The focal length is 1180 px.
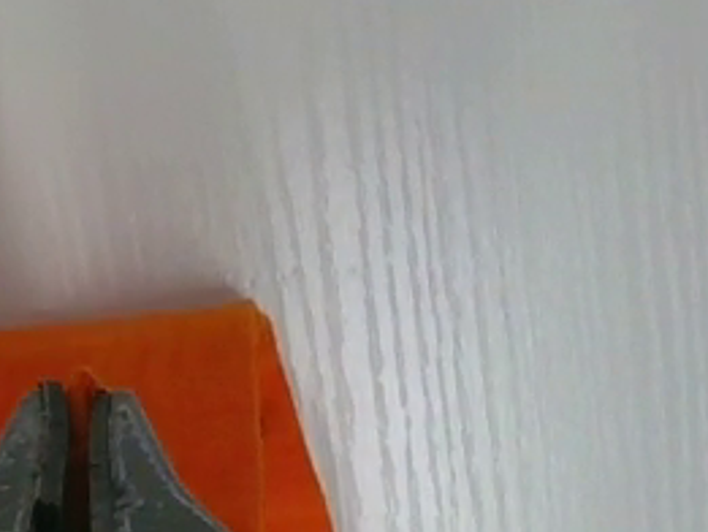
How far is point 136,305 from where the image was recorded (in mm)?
240

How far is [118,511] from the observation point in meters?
0.099

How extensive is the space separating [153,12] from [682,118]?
11.1 centimetres

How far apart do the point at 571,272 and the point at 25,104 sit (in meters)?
0.118

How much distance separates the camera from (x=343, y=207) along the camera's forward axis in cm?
24.7

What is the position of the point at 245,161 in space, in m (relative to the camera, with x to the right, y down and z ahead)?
(-0.023, -0.021, 0.242)

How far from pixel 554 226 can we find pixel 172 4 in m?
0.092

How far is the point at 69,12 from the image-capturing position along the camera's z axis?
231mm

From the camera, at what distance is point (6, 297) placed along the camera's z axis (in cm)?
23.4

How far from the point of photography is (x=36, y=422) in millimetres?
125

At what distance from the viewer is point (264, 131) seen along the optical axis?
9.53 inches

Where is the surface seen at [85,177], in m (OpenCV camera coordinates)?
(-0.055, -0.018, 0.235)

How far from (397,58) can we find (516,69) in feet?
0.081

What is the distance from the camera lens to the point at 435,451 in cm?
25.6

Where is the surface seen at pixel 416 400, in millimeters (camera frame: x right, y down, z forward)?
(12, 28, 254)

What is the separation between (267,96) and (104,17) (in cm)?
3.7

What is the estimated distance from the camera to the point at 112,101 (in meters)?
0.235
